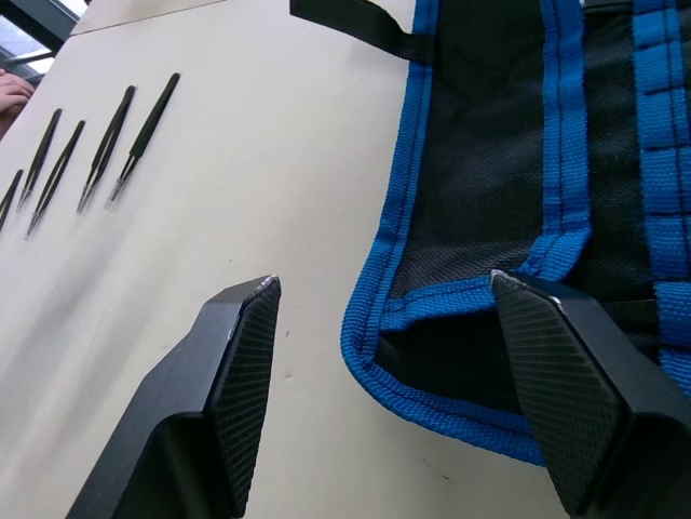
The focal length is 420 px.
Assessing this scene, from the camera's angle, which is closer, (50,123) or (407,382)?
(407,382)

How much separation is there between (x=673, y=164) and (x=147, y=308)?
233 millimetres

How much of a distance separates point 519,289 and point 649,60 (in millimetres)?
88

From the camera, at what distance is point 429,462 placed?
12.0cm

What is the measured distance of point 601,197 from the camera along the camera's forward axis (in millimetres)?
117

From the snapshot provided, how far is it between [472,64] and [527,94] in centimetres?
2.9

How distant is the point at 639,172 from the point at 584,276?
3.3cm

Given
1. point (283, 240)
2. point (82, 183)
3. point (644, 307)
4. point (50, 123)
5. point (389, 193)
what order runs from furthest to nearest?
point (50, 123) > point (82, 183) > point (283, 240) > point (389, 193) > point (644, 307)

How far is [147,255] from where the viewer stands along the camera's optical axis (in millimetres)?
250

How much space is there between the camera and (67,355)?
0.253 metres

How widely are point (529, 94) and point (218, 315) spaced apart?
5.07 inches

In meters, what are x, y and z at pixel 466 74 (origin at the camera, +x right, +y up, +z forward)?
(0.048, 0.071, 0.164)

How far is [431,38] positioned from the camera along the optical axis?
7.03 inches

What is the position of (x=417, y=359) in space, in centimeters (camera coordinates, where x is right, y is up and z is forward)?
(2.1, -3.0, 12.3)

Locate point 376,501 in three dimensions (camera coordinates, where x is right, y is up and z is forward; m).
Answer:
(0.009, -0.072, 0.123)

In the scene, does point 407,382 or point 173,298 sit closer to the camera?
point 407,382

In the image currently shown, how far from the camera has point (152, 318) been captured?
0.224 meters

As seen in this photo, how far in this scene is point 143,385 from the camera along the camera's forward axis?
0.212ft

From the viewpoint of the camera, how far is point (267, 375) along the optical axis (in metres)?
0.090

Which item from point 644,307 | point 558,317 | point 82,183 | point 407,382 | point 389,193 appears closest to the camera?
point 558,317

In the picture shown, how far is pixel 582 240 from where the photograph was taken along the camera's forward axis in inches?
4.48

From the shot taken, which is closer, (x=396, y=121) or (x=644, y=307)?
(x=644, y=307)
